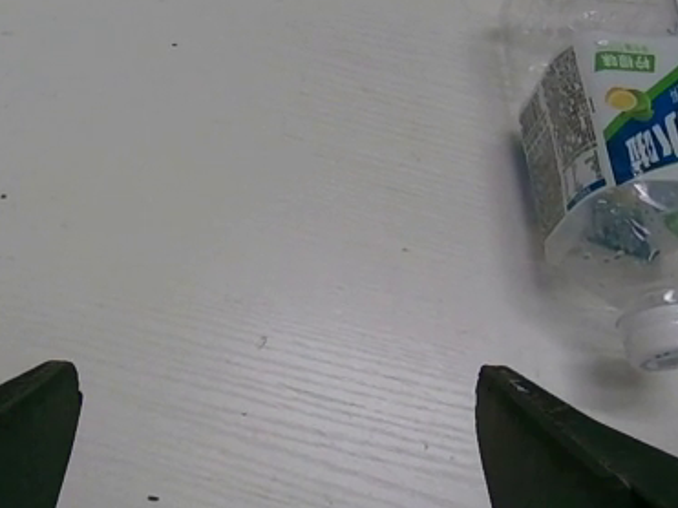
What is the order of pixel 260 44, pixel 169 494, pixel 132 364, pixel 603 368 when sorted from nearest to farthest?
pixel 169 494
pixel 132 364
pixel 603 368
pixel 260 44

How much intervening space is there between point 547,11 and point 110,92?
0.657 feet

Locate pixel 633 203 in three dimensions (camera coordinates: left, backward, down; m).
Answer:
(-0.107, -0.268, -0.018)

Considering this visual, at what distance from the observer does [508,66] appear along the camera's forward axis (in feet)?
1.195

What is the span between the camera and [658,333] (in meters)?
0.262

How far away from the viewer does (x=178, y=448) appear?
0.263 m

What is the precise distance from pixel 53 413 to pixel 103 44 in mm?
261

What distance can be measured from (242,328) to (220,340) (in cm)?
1.0

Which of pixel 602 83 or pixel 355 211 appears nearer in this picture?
pixel 602 83

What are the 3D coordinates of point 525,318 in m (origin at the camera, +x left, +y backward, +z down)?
(-0.078, -0.305, 0.028)

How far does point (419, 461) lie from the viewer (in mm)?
271

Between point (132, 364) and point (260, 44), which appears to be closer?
point (132, 364)

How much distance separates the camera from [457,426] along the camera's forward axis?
28.0 cm

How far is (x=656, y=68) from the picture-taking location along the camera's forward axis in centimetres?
29.3

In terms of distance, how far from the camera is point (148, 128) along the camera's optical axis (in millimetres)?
330

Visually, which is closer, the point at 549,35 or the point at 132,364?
the point at 132,364

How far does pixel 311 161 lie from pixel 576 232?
0.119 m

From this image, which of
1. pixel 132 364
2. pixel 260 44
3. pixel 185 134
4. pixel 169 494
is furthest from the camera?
pixel 260 44

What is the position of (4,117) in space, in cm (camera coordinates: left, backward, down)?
(15.3, -32.4, -6.2)

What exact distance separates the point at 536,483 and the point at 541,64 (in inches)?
9.73

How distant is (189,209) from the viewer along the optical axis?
312 millimetres

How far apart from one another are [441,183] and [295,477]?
0.488 feet

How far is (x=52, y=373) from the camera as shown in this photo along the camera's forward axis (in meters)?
0.134
